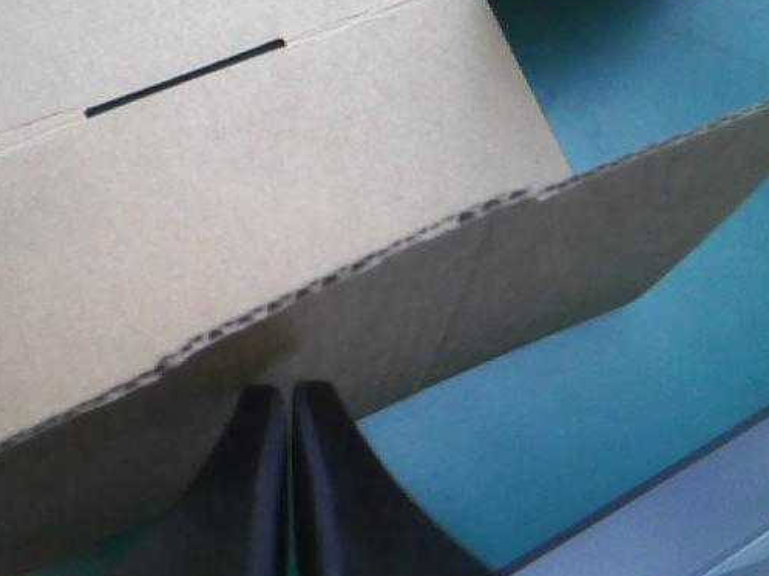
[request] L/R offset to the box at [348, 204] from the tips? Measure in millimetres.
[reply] 17 mm to the right
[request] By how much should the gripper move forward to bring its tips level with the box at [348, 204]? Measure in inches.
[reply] 3.7 in
